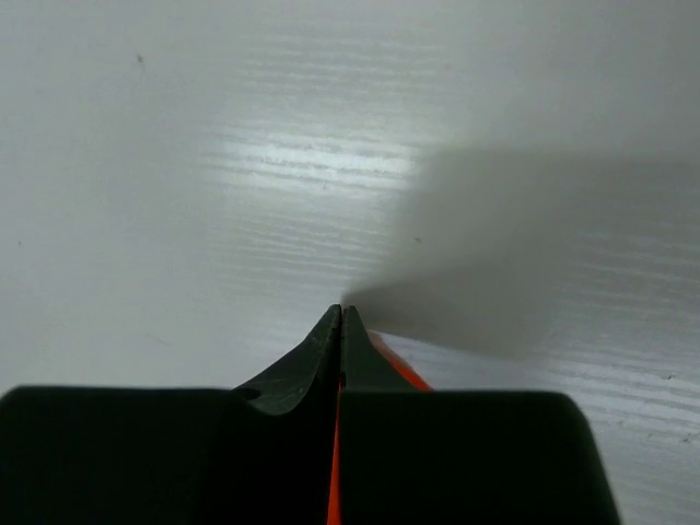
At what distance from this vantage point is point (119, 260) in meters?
0.164

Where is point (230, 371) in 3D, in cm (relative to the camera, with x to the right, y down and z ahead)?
(-5.0, 4.4, 16.6)

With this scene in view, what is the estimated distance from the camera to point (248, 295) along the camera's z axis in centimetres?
15.3

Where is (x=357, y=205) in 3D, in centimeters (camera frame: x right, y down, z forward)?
(-0.1, -1.7, 13.1)

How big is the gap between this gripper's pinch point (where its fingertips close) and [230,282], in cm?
4.2

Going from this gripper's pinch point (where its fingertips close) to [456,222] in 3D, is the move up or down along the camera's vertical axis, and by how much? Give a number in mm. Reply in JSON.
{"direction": "up", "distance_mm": 30}

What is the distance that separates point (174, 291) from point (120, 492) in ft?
0.466

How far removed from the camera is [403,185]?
0.125 m

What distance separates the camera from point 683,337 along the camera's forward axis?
0.118 metres

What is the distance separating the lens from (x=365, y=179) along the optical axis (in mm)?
128

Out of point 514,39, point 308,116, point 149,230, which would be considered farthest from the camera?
point 149,230

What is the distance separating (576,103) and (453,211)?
4.1cm

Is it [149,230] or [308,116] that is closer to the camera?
[308,116]

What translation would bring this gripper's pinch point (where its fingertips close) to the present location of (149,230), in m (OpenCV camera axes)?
(-0.071, -0.030, 0.006)

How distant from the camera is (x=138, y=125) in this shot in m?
0.143

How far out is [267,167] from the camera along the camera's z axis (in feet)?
0.444

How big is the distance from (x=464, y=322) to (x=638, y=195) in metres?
0.059

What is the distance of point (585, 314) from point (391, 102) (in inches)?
3.23

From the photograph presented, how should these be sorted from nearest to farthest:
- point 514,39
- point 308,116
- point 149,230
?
point 514,39
point 308,116
point 149,230

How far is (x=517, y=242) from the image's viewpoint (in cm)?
12.2

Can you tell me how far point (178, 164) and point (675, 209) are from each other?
14.7 centimetres

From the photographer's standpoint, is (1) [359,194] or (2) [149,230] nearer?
(1) [359,194]

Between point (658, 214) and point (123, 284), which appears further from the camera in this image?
point (123, 284)

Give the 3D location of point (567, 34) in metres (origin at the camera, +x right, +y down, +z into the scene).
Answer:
(0.050, -0.055, 0.103)

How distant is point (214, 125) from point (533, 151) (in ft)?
0.313

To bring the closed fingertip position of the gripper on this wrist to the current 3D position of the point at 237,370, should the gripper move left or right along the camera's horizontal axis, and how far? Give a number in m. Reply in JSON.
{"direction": "left", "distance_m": 0.041}

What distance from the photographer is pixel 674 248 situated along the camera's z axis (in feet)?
0.365
